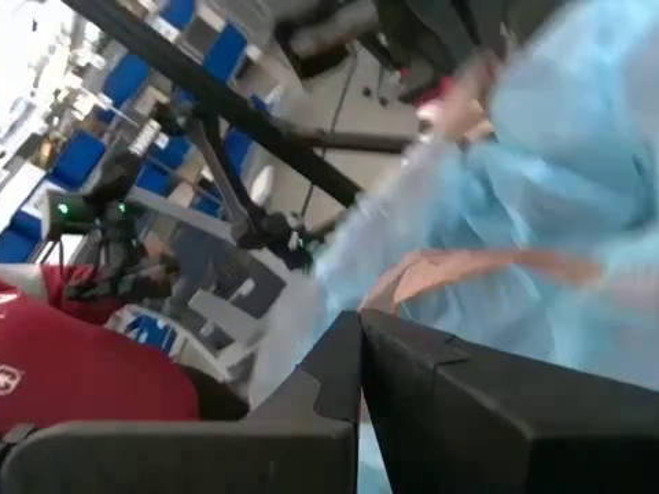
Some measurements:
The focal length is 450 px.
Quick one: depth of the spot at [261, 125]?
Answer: It's about 63.1 centimeters away.
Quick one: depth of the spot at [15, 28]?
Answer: It's about 335.8 centimeters away.
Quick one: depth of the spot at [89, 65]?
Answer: It's about 351.1 centimeters away.
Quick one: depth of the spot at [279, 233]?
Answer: It's about 89.3 centimeters away.
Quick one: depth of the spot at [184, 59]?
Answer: It's about 57.5 centimeters away.
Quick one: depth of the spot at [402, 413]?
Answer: It's about 6.0 centimeters away.
